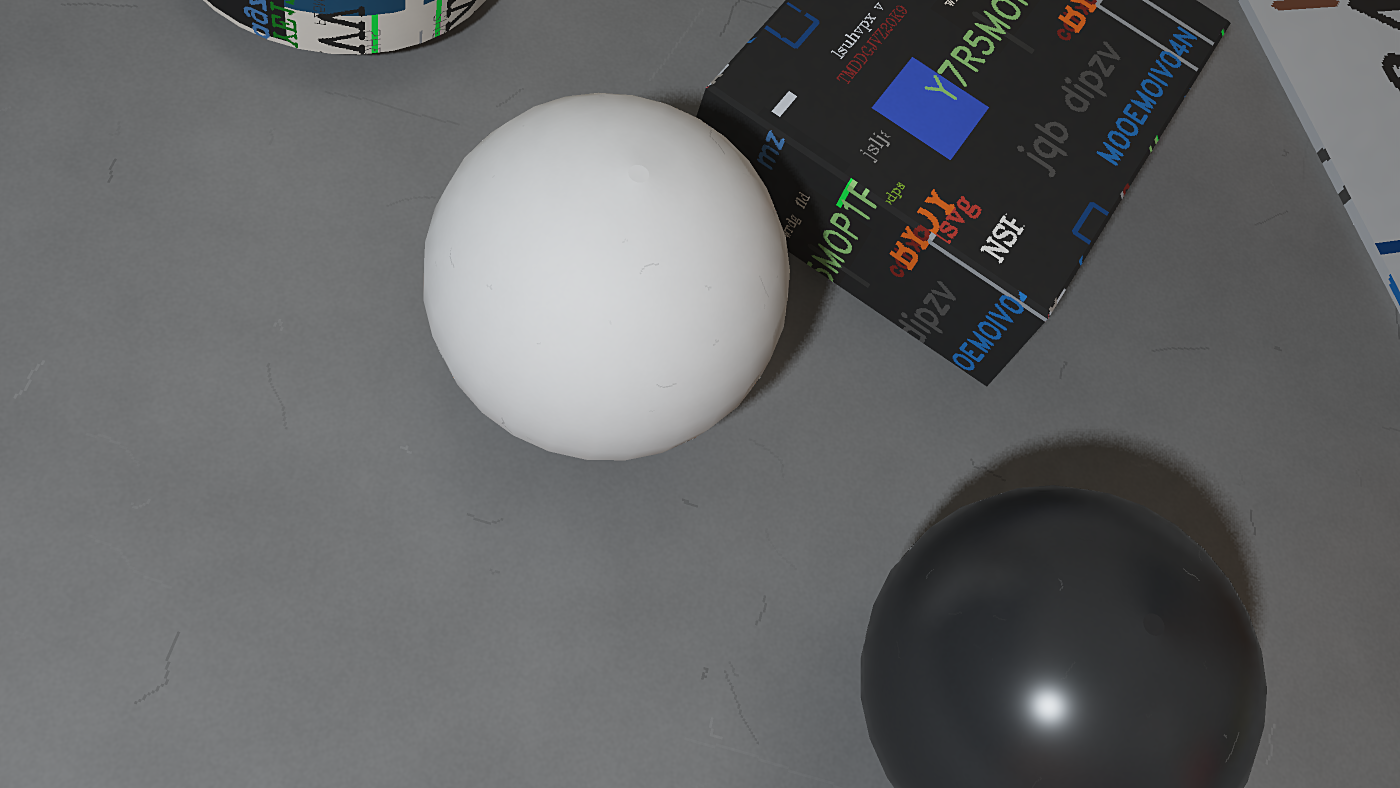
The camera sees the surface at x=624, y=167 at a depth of 187 millimetres.
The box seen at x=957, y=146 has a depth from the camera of 240 millimetres.
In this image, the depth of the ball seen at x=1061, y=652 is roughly 172 millimetres.
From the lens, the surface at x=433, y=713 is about 205 millimetres away.
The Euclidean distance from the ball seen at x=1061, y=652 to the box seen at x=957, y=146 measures 102 millimetres.
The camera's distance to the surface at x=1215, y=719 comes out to 173 millimetres.
